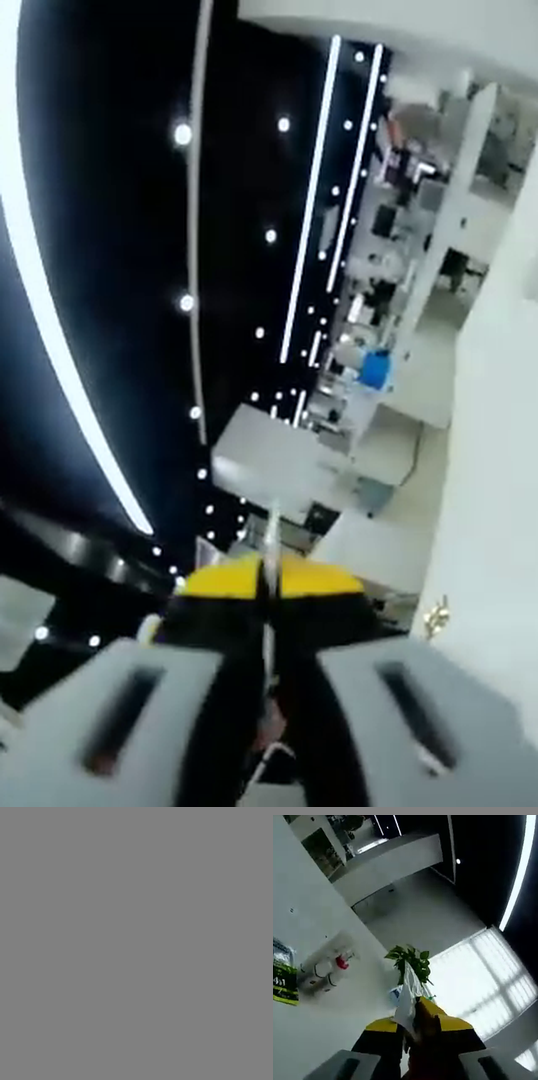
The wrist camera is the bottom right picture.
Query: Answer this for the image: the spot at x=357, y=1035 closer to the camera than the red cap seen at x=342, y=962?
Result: no
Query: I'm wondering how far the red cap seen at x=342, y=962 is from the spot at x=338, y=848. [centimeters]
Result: ~246.0 cm
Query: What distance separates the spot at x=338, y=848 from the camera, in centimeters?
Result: ~185.5 cm
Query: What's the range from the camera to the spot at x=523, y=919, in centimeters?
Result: ~194.3 cm
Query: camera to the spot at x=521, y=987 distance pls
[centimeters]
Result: ~188.2 cm
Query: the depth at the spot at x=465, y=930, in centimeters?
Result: ~260.3 cm
